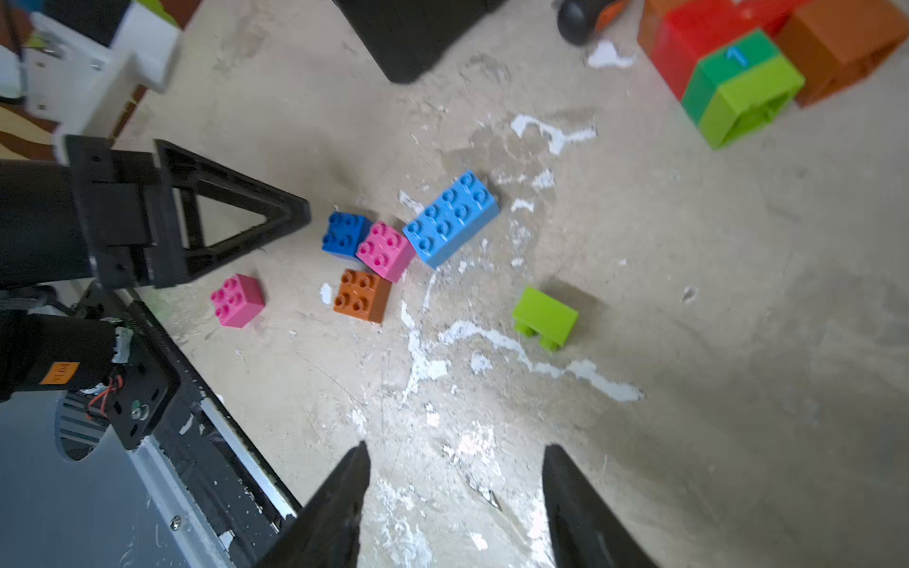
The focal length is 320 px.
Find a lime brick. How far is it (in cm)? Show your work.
Pixel: (542, 316)
Endpoints: (516, 305), (569, 334)
Size in pixels = √((569 - 516)² + (334 - 305)²) = 60 px
Physical size ≈ 3.1 cm
Depth = focal length · physical size / size in pixels = 320 · 3.1 / 60 = 16.5 cm
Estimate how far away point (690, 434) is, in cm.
16.9
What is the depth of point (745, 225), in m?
0.182
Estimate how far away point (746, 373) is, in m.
0.167
